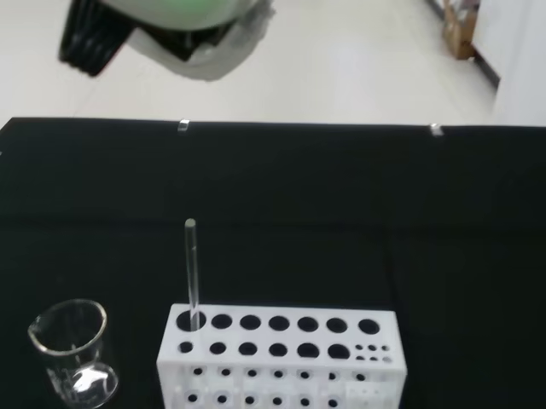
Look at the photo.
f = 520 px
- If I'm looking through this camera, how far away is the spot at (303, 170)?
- approximately 89.8 cm
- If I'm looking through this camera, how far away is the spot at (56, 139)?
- approximately 97.3 cm
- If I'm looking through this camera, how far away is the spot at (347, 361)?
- approximately 48.2 cm
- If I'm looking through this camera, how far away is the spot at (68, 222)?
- approximately 77.4 cm
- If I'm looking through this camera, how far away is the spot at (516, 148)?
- approximately 96.7 cm
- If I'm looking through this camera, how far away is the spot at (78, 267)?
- approximately 69.8 cm
